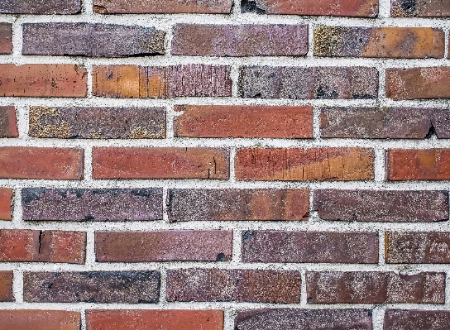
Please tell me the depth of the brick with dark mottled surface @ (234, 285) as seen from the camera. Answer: Approximately 96cm.
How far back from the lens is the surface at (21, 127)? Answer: Estimated at 95cm.
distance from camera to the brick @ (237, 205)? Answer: The depth is 95cm.
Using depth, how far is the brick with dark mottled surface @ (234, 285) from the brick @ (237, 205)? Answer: My estimate is 13cm.
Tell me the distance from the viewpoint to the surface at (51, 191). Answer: 95cm or so.
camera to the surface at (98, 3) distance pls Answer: Roughly 94cm from the viewpoint.
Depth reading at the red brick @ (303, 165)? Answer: It's about 95cm away.
